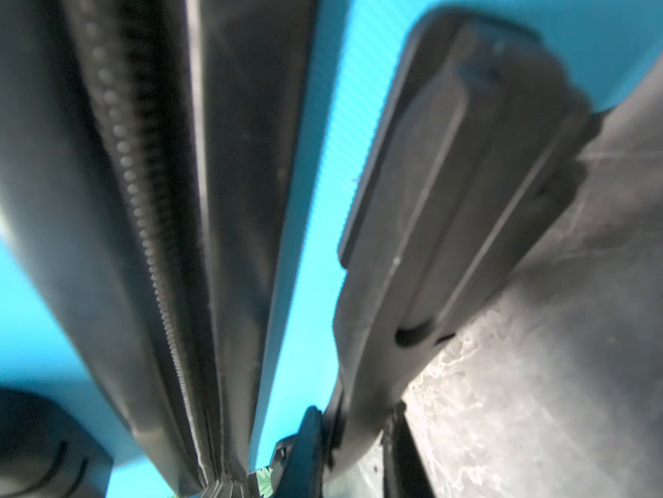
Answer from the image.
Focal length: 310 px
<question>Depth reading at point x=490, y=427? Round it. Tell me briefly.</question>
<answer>Its depth is about 12 cm.</answer>
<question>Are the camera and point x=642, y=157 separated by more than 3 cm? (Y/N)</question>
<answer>Y</answer>
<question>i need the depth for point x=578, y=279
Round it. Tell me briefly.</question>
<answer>I'd say 9 cm.</answer>
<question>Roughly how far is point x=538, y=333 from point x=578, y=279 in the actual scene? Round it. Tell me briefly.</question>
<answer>About 2 cm apart.</answer>
